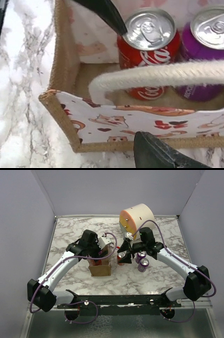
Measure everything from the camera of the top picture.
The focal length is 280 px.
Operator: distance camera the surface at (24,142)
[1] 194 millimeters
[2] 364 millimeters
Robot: [2] 364 millimeters
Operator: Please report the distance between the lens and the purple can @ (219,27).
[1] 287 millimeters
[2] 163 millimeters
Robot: [1] 287 millimeters
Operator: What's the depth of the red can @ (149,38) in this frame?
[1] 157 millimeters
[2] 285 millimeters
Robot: [2] 285 millimeters
